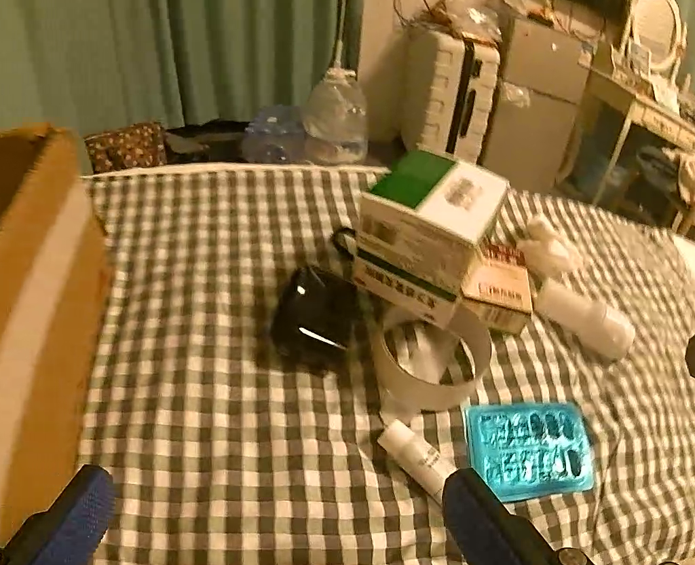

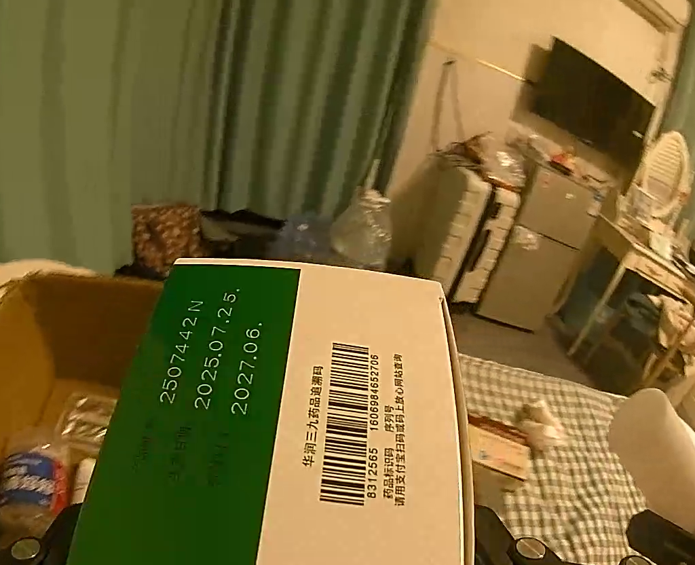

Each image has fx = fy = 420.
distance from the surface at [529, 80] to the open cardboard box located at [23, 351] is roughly 84.8 inches
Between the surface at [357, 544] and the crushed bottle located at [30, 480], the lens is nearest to the surface at [357, 544].
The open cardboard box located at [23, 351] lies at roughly 11.3 inches from the camera.
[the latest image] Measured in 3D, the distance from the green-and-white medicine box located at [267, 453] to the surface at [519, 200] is 70.5 inches.
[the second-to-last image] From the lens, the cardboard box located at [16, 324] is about 5.6 inches away.
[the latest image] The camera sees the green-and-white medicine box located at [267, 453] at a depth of 2.9 inches.
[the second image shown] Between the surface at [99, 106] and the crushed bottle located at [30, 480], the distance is 36.6 inches.
